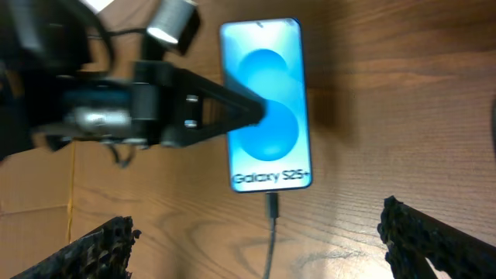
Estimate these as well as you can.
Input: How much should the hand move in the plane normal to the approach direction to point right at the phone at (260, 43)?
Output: 1.3cm to the right / 5.5cm up
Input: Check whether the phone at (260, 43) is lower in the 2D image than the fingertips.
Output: no
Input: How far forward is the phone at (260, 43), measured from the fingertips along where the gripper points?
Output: about 17.9cm
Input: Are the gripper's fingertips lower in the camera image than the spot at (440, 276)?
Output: no
